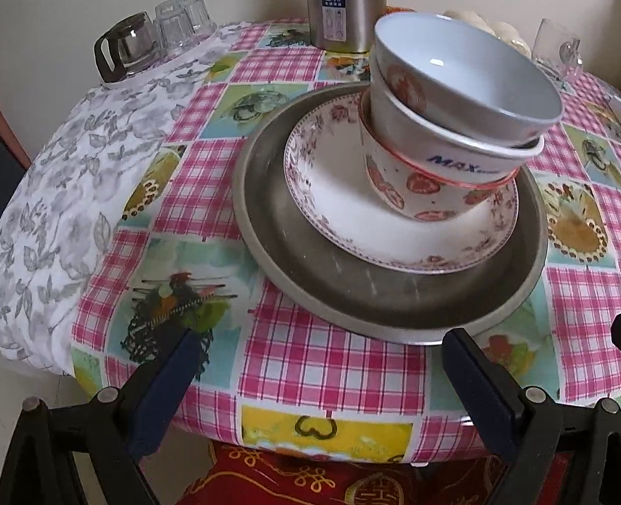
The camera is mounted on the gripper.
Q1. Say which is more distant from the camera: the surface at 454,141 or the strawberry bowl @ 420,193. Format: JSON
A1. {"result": "strawberry bowl @ 420,193"}

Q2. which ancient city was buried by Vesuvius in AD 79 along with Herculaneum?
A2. Pompeii

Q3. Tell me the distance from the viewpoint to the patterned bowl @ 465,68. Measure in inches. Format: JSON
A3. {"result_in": 6.2}

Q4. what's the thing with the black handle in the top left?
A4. a glass pot

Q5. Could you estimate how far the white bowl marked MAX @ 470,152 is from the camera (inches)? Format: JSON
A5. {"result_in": 4.9}

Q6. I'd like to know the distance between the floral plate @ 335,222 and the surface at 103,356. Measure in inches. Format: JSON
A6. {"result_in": 8.5}

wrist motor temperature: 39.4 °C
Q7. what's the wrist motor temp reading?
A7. The wrist motor is at 39.4 °C.

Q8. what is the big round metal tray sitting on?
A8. a patchwork-print tablecloth

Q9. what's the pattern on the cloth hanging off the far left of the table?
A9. grey leaves and flowers on white

